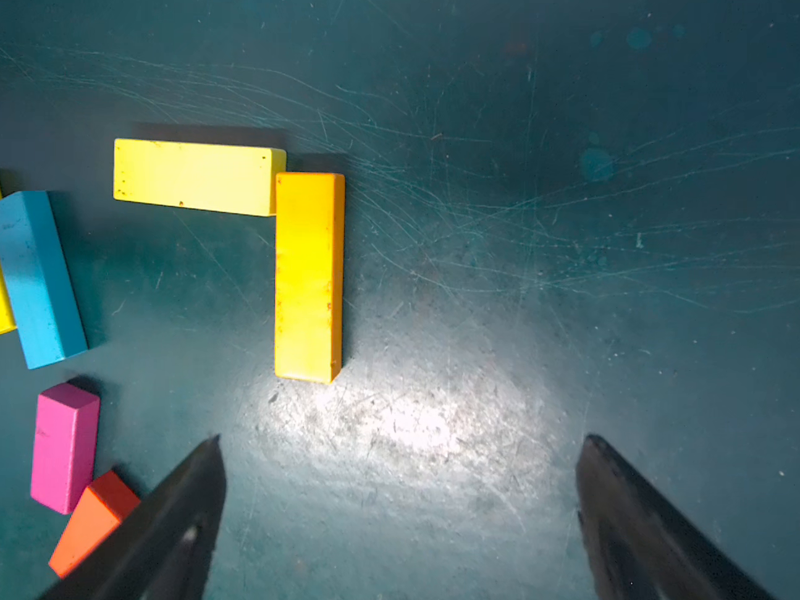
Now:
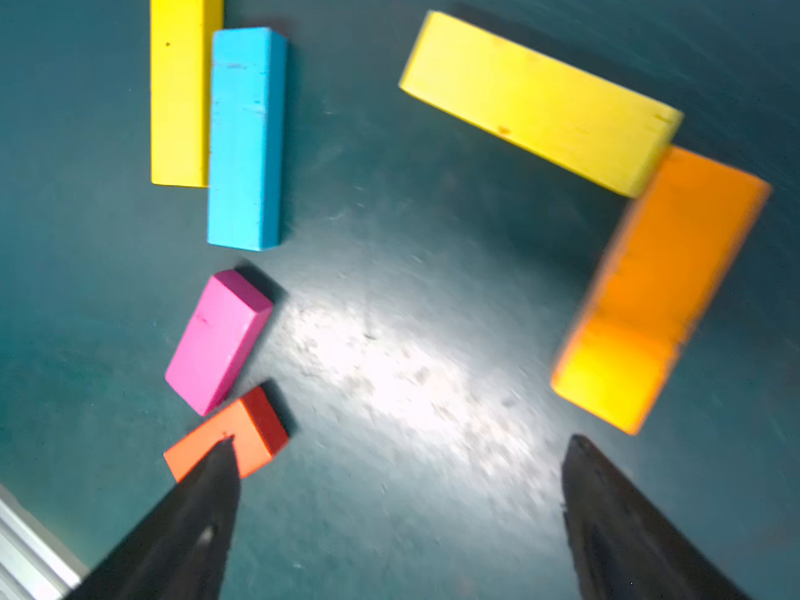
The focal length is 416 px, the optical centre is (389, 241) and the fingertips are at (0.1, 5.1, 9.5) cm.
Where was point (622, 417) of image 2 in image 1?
[323, 375]
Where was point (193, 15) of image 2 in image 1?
out of view
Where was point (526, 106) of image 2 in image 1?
[189, 181]
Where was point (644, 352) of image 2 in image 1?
[316, 321]
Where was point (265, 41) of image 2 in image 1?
[22, 200]
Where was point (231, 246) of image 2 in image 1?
[46, 364]
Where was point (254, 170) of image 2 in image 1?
[42, 298]
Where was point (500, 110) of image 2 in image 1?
[176, 189]
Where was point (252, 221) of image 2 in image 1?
[52, 338]
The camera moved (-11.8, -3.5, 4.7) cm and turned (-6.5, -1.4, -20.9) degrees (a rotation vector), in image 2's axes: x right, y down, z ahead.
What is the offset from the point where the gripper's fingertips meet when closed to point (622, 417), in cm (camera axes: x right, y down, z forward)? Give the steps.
Match in image 1: (323, 375)
Lens distortion: small
With the camera's turn undone = (323, 375) rotated by (6.5, 1.4, 20.9) degrees = (301, 296)
Parallax in x = 301 - 622 = -321 px
Pixels from centre = 301 - 389 = -88 px
Depth = (focal length × move right - pixels from centre × move ahead) / parallax = (416 × (-11.8) - (-88) × 4.7) / (-321) = (-4908.8 - (-413.6)) / (-321) = -4495.2 / (-321) = 14.0 cm
Right of the camera ≈ 7.8 cm
Down from the camera ≈ 5.5 cm
From the fingertips = (right, down, depth) - fingertips = (7.8, 5.5, 14.0) - (0.1, 5.1, 9.5) = (7.7, 0.4, 4.5) cm
If I closed now, would that point be between the fingertips? no
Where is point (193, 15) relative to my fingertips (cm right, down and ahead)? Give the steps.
Match in image 1: out of view, so can't triangulate
Depth ≈ 18.8 cm
Right of the camera ≈ -8.9 cm
Down from the camera ≈ -9.5 cm
From the fingertips = (right, down, depth) - fingertips = (-8.9, -9.5, 18.8) - (0.1, 5.1, 9.5) = (-9.0, -14.6, 9.3) cm
If I closed now, would that point be between the fingertips? no
